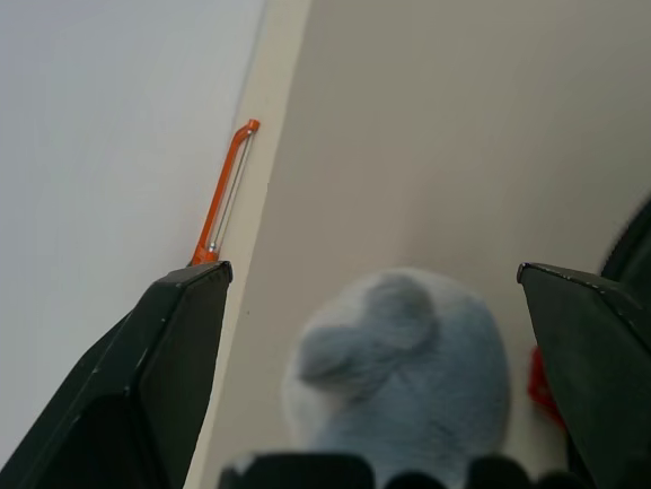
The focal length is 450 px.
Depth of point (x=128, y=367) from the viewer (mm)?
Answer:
62
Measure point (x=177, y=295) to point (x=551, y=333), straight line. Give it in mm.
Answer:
74
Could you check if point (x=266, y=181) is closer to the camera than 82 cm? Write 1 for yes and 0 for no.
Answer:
1
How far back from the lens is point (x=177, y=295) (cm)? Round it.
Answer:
8
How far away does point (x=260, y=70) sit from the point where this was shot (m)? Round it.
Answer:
0.55
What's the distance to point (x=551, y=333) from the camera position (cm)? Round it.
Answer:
9
